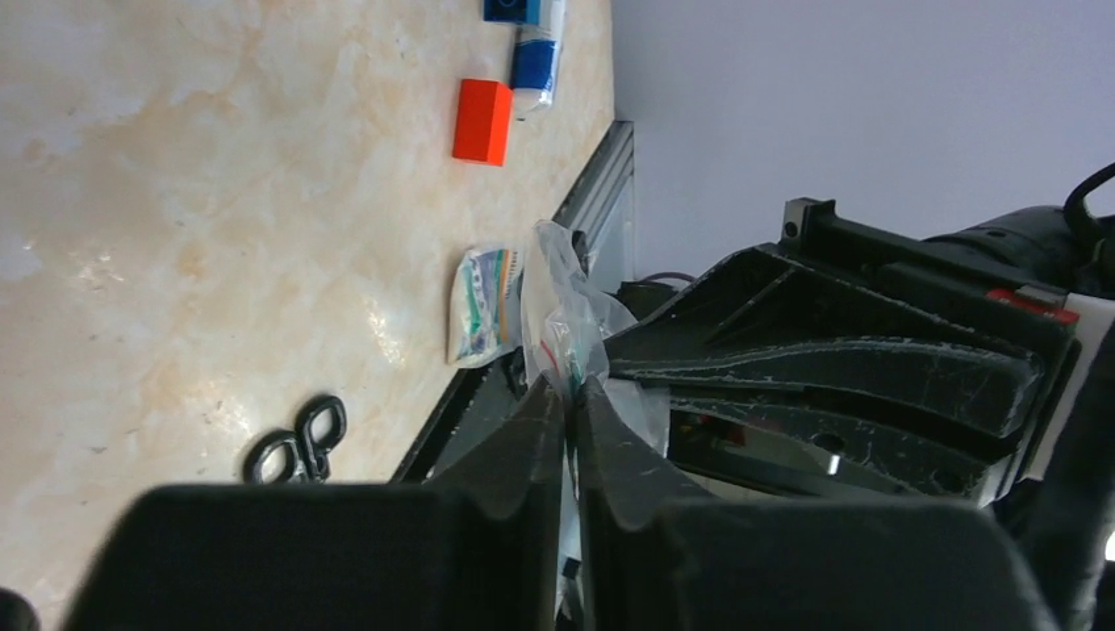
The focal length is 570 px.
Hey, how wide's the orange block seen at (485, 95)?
1.3 inches
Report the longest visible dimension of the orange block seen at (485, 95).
2.0 inches
